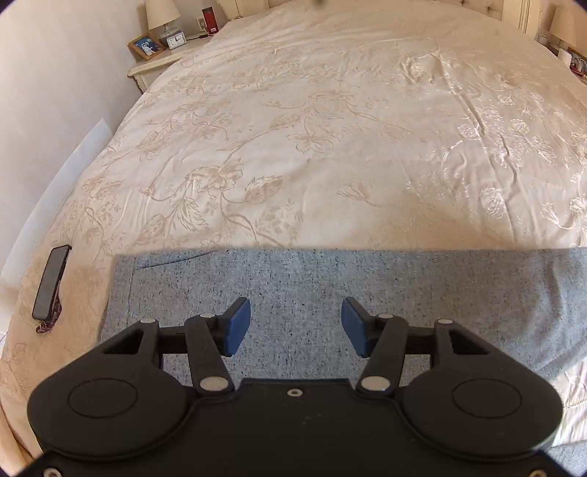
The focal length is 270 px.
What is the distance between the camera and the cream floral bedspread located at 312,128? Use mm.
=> 444
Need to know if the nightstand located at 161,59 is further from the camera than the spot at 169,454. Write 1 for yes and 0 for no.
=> 1
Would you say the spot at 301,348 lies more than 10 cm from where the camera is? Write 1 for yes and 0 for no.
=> 1
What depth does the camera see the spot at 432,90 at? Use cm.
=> 49.6
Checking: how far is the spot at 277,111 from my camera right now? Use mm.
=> 488
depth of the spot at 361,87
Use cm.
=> 51.2
